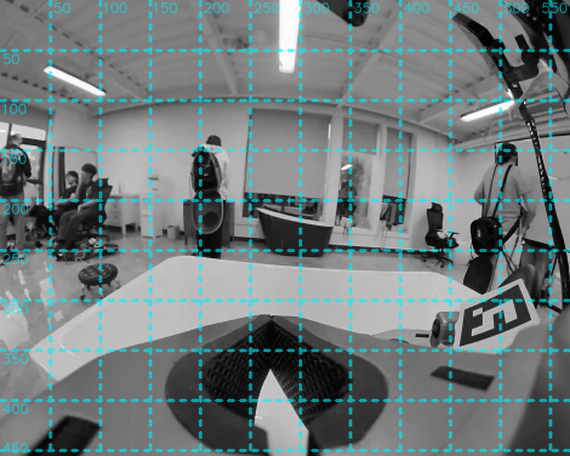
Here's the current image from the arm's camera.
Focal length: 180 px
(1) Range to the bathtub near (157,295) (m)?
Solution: 0.54
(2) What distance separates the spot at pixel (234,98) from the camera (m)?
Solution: 3.01
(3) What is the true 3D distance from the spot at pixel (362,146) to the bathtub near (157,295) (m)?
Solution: 3.99
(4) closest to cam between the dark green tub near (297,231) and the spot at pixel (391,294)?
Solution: spot at pixel (391,294)
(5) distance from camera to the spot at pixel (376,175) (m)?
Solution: 3.49
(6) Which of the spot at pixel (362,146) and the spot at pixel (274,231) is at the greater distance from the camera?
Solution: spot at pixel (362,146)
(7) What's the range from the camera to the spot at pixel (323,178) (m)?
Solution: 3.51
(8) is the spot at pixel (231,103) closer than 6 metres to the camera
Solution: yes
